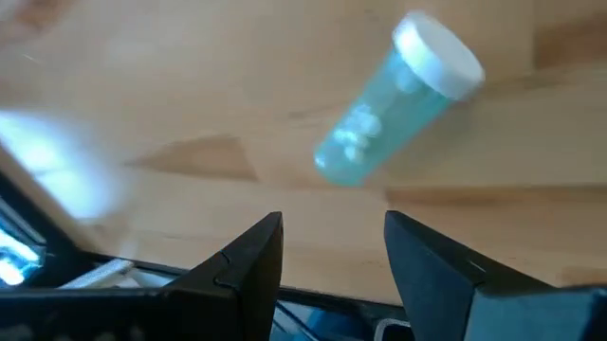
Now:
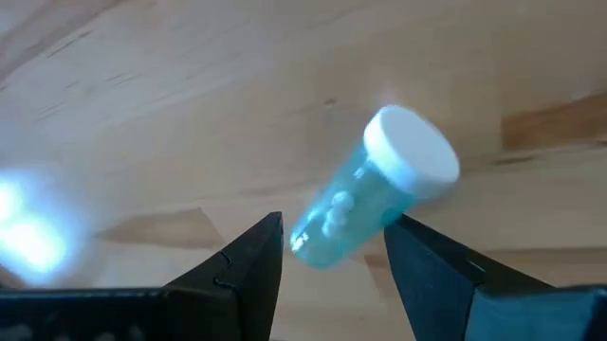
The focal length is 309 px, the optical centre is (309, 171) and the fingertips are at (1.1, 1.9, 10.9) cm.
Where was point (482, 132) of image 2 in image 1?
[513, 48]
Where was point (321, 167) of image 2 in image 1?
[352, 86]
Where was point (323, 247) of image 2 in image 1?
[346, 168]
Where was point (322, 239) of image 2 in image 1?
[346, 161]
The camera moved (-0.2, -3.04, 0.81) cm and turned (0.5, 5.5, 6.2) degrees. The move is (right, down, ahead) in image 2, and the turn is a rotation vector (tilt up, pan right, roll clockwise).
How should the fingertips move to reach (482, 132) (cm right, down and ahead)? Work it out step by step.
Match in image 1: (513, 48)
Lens distortion: small
Corrected for the turn = (513, 48) rotated by (-0.5, -5.5, -6.2) degrees = (459, 39)
Parallax in y = 39 − 132 = -93 px
Pixels from centre = 39 − 171 = -132 px
Depth = (focal length × move down − pixels from centre × move ahead) / parallax = (309 × (-3.04) − (-132) × 0.81) / (-93) = (-939.36 − (-106.92)) / (-93) = -832.44 / (-93) = 9.0 cm
Right of the camera = (x − centre x) × depth / focal length = (482 − 309) × 9.0 / 309 = 5.0 cm
Down from the camera = (y − centre y) × depth / focal length = (132 − 171) × 9.0 / 309 = -1.1 cm
From the fingertips = (right, down, depth) − fingertips = (5.0, -1.1, 9.0) − (1.1, 1.9, 10.9) = (3.9, -3.0, -1.9) cm
Between the fingers? no
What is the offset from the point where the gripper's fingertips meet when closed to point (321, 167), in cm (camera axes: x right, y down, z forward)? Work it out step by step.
Match in image 1: (352, 86)
Lens distortion: small
Corrected for the turn = (352, 86) rotated by (-0.5, -5.5, -6.2) degrees = (313, 87)
Parallax in y = 87 − 167 = -80 px
Pixels from centre = 87 − 171 = -84 px
Depth = (focal length × move down − pixels from centre × move ahead) / parallax = (309 × (-3.04) − (-84) × 0.81) / (-80) = (-939.36 − (-68.04)) / (-80) = -871.32 / (-80) = 10.9 cm
Right of the camera = (x − centre x) × depth / focal length = (321 − 309) × 10.9 / 309 = 0.4 cm
Down from the camera = (y − centre y) × depth / focal length = (167 − 171) × 10.9 / 309 = -0.1 cm
From the fingertips = (right, down, depth) − fingertips = (0.4, -0.1, 10.9) − (1.1, 1.9, 10.9) = (-0.7, -2.0, 0.0) cm
Between the fingers? no
